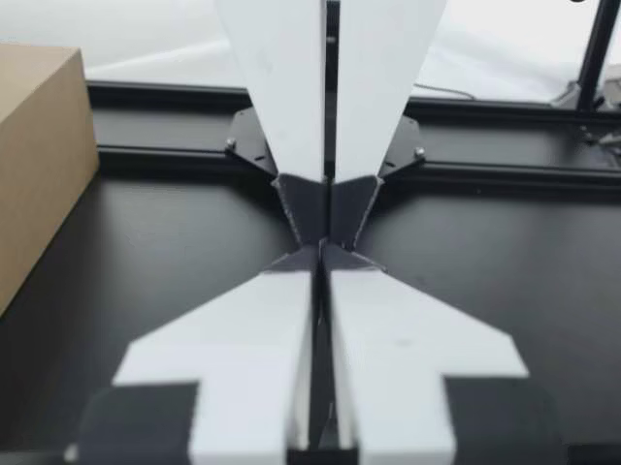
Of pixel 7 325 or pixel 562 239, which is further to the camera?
pixel 562 239

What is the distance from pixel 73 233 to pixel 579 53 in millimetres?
609

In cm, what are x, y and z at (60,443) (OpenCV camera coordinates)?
(-15.5, 12.4, 35.7)

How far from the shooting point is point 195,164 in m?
0.618

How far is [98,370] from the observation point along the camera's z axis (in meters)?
0.403

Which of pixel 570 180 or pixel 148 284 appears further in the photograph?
pixel 570 180

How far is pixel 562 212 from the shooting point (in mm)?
582

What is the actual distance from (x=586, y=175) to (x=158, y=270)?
16.36 inches

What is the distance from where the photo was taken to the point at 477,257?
0.521 metres

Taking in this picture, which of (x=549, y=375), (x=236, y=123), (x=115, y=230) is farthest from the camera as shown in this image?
(x=236, y=123)

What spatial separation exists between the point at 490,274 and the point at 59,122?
37.6 centimetres

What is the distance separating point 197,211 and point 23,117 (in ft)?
0.540

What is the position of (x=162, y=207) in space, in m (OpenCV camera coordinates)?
(-0.152, -0.020, 0.563)

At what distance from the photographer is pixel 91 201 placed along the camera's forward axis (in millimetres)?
565

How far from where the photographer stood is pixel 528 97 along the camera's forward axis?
783 millimetres

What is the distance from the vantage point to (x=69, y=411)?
0.375m

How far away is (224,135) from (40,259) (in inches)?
10.29

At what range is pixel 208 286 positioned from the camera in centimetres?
47.6

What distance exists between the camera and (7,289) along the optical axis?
444 mm

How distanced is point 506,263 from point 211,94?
42.4 cm

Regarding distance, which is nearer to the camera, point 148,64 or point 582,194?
point 582,194

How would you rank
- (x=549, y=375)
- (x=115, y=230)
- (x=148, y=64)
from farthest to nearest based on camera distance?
(x=148, y=64) → (x=115, y=230) → (x=549, y=375)

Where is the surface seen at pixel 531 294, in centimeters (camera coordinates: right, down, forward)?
(15.7, 5.1, 48.3)
